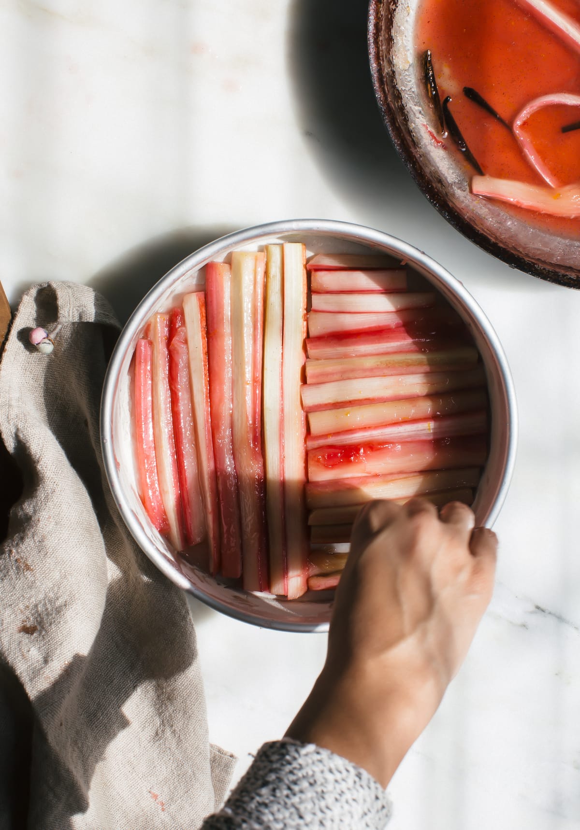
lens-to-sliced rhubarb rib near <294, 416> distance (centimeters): 52.4
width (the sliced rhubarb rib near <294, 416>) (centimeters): 1.1
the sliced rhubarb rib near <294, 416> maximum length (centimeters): 19.5
